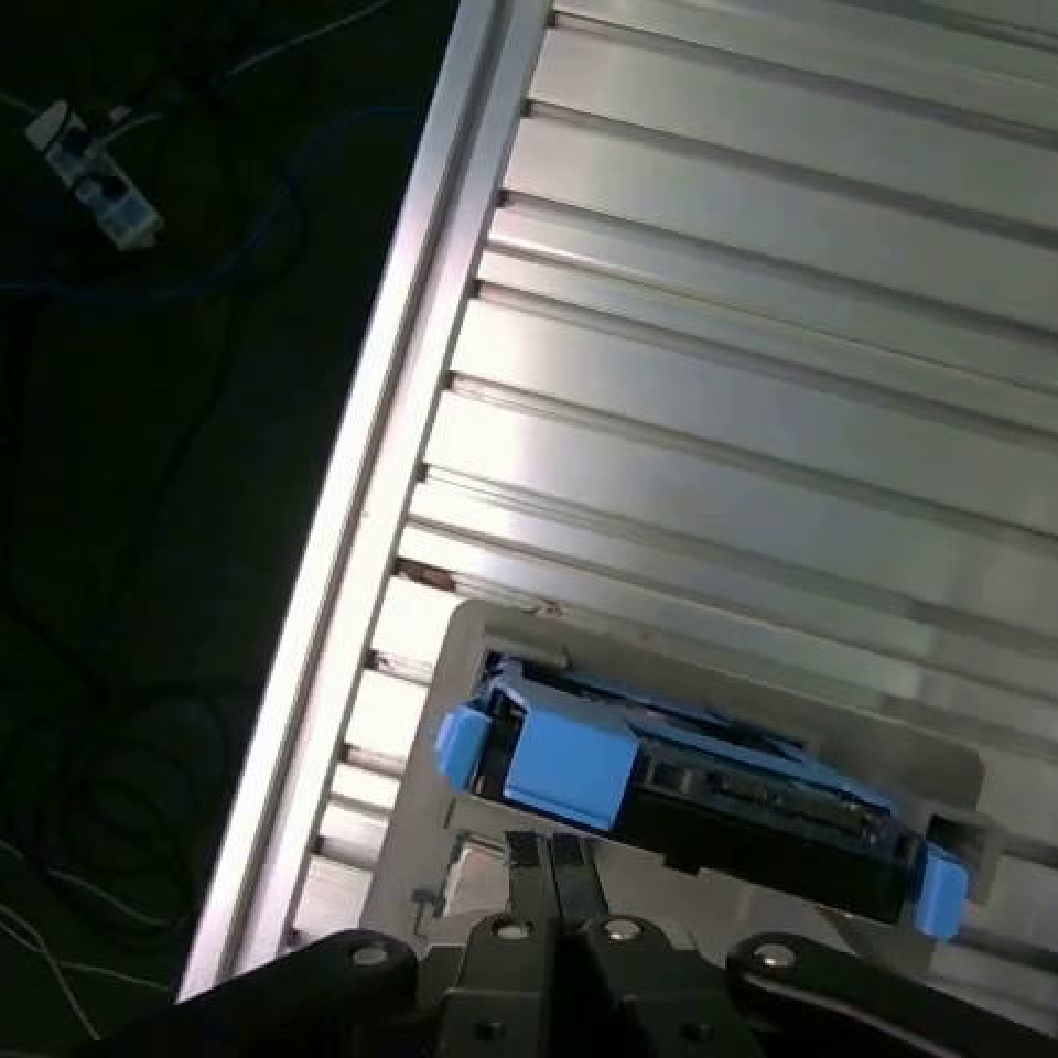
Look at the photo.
I'm wondering whether the white power strip at (104, 188) is less wide than 0.3 ft. Write 1 for yes and 0 for no.
Answer:
1
How far off is the white power strip at (104, 188) from whoever took this picture? Answer in feet. A rough figure will do.
Answer:
4
